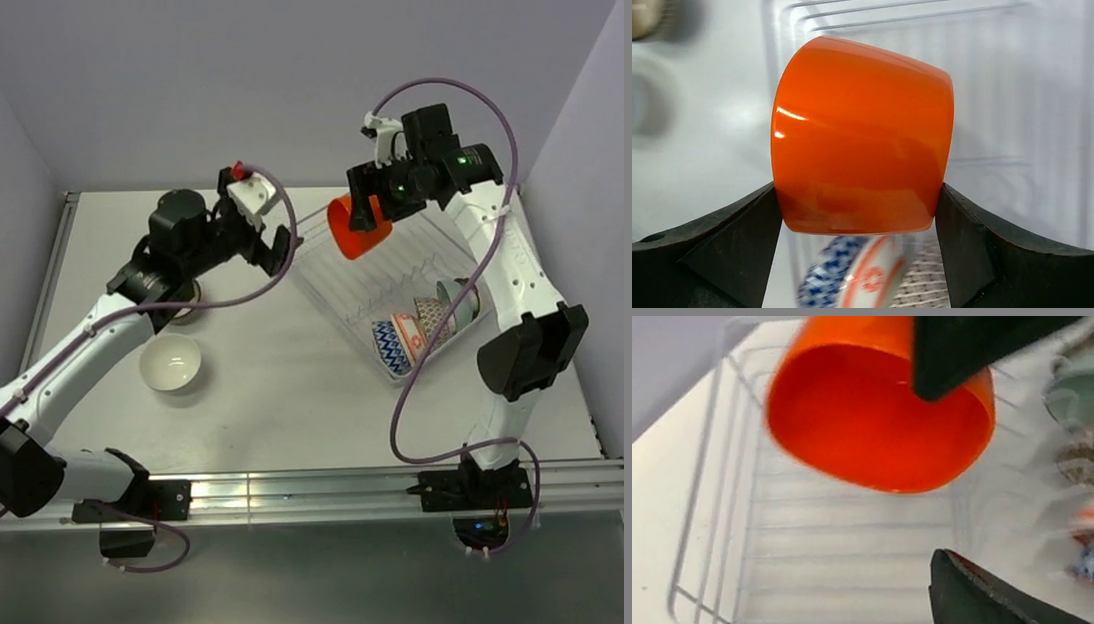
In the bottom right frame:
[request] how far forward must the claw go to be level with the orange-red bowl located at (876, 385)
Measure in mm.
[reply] I'd say 168 mm.
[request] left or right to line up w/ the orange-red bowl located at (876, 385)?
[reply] Going by the photo, right.
